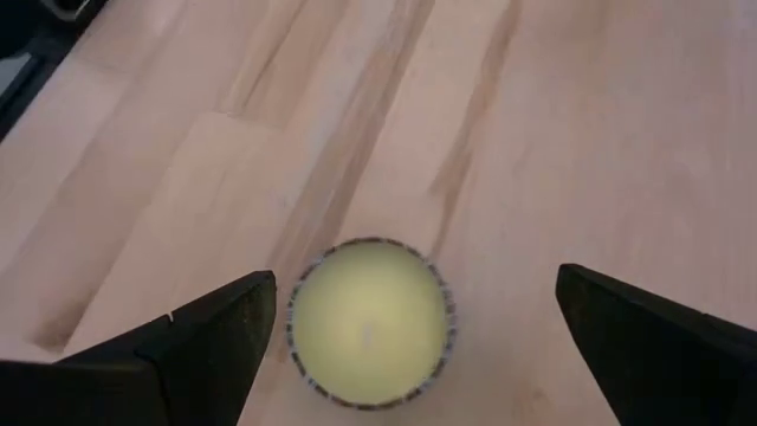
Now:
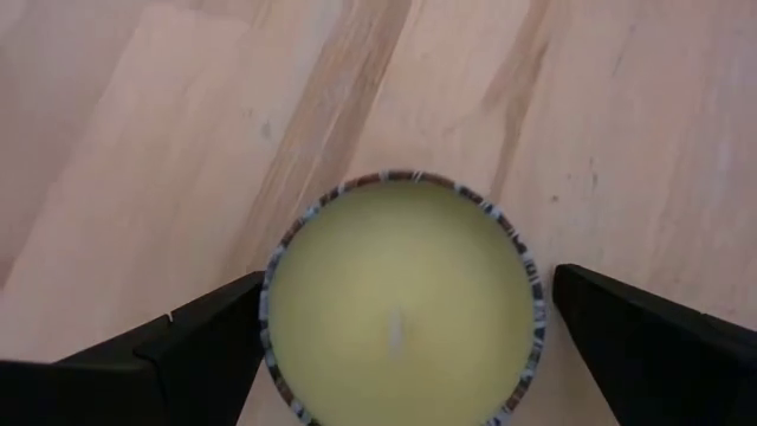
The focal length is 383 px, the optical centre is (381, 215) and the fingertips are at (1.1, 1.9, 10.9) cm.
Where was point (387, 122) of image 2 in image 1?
[366, 202]
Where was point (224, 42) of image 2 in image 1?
[255, 141]
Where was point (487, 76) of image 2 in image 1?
[433, 172]
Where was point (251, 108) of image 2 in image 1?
[272, 187]
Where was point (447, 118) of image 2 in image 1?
[406, 200]
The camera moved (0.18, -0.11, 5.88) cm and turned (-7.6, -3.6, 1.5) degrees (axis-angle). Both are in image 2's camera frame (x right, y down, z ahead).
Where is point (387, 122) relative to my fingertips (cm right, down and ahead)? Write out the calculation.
Same point in image 1: (366, 202)
Lens distortion: small
Corrected for the turn = (366, 202) rotated by (7.6, 3.6, -1.5) degrees = (389, 151)
Parallax in y = 151 - 122 = 29 px
Pixels from centre = 151 - 215 = -64 px
Depth = (focal length × move down - pixels from centre × move ahead) / parallax = (383 × (-0.11) - (-64) × 5.88) / 29 = (-42.13 - (-376.32)) / 29 = 334.19 / 29 = 11.5 cm
Right of the camera = (x - centre x) × depth / focal length = (387 - 381) × 11.5 / 383 = 0.2 cm
Down from the camera = (y - centre y) × depth / focal length = (122 - 215) × 11.5 / 383 = -2.8 cm
Offset = (right, down, depth) - fingertips = (0.2, -2.8, 11.5) - (1.1, 1.9, 10.9) = (-0.9, -4.7, 0.6) cm
If I closed now, would that point be between the fingertips? no
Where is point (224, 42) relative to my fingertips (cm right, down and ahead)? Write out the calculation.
Same point in image 1: (255, 141)
Lens distortion: small
Corrected for the turn = (255, 141) rotated by (7.6, 3.6, -1.5) degrees = (275, 92)
Parallax in x = 275 - 224 = 51 px
Pixels from centre = 275 - 381 = -106 px
Depth = (focal length × move right - pixels from centre × move ahead) / parallax = (383 × 0.18 - (-106) × 5.88) / 51 = (68.94 - (-623.28)) / 51 = 692.22 / 51 = 13.6 cm
Right of the camera = (x - centre x) × depth / focal length = (224 - 381) × 13.6 / 383 = -5.6 cm
Down from the camera = (y - centre y) × depth / focal length = (42 - 215) × 13.6 / 383 = -6.1 cm
Offset = (right, down, depth) - fingertips = (-5.6, -6.1, 13.6) - (1.1, 1.9, 10.9) = (-6.7, -8.0, 2.7) cm
If I closed now, would that point be between the fingertips? no
